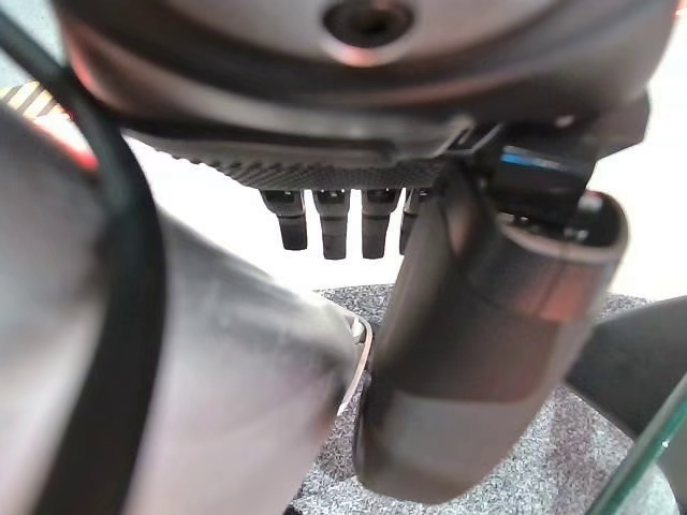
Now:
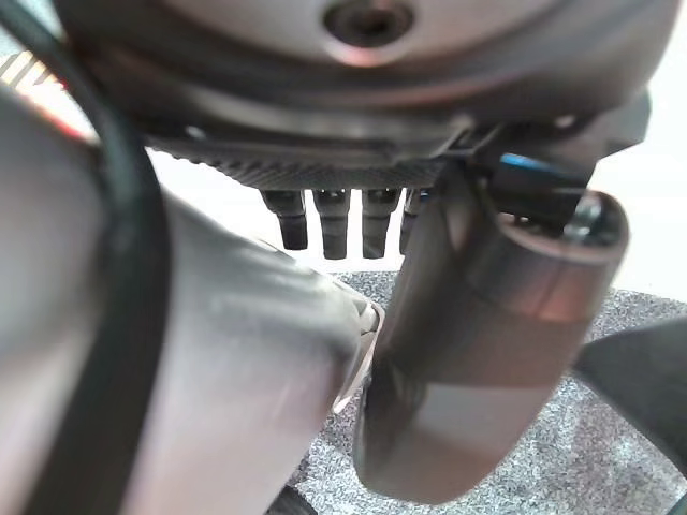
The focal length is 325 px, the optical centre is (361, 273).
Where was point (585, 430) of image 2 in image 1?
[560, 422]
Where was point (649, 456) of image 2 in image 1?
[620, 441]
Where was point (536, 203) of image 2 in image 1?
on the gripper
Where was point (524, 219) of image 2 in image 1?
on the gripper
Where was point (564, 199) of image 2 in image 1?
on the gripper
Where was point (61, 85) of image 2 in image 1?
moved
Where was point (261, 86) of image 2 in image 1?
on the gripper
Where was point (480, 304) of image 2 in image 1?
on the gripper
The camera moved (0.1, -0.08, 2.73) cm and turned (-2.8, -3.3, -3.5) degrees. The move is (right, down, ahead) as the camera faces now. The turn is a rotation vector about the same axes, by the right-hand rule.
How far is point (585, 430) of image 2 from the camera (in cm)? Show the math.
Match in image 1: (560, 422)
Lens distortion: small
Without the rotation = (560, 422) rotated by (2.8, 3.3, 3.5) degrees = (573, 421)
Disparity in x = 573 − 585 = -12 px
Pixels from centre = 573 − 361 = 212 px
Depth = (focal length × move right − pixels from centre × move ahead) / disparity = (325 × 0.1 − 212 × 2.73) / (-12) = (32.5 − 578.76) / (-12) = -546.26 / (-12) = 45.5 cm
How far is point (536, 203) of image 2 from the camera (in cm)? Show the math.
Match in image 1: it moves with the camera, so can't triangulate
Depth ≈ 5.7 cm
